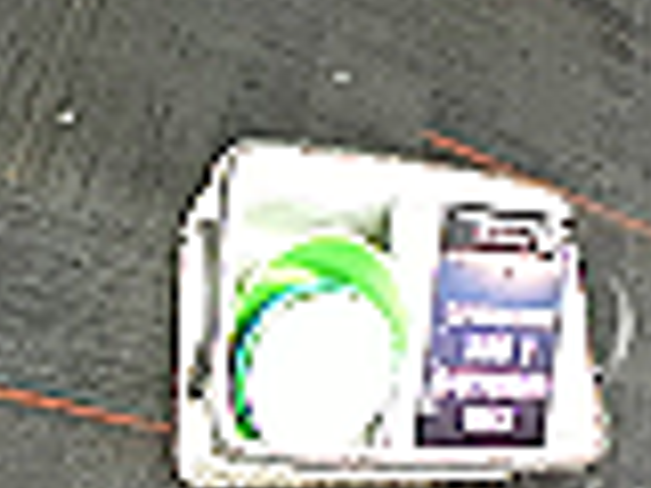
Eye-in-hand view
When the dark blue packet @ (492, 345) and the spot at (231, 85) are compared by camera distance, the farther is the spot at (231, 85).
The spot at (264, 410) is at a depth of 63.0cm.
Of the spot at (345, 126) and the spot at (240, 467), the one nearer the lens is the spot at (240, 467).
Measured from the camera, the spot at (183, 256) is 75.3cm away.
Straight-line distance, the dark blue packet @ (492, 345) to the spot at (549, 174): 40.1cm.
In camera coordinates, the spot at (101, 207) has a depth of 76.3cm.
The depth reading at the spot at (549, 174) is 102.3cm.
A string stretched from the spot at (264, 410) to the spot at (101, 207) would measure 28.3cm.
